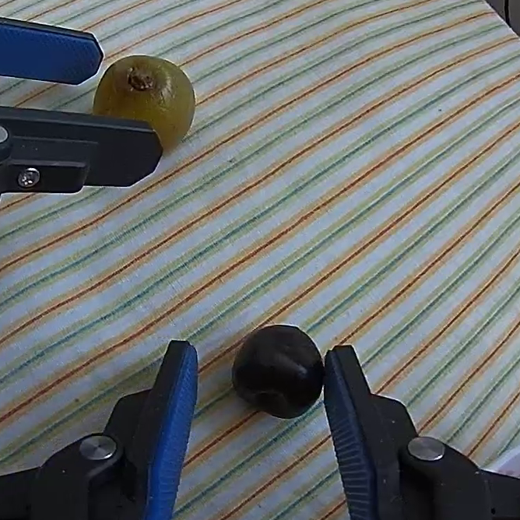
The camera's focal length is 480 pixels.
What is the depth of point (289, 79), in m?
0.17
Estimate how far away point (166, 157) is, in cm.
14.9
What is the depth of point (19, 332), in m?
0.12
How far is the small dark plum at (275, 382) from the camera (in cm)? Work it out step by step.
True size: about 2.3 cm
Opposite edges: (269, 414), (287, 325)
Size in pixels = sqrt((287 - 269)^2 + (414 - 325)^2) = 91 px
Depth = focal length * true size / size in pixels = 480 * 2.3 / 91 = 12.1 cm
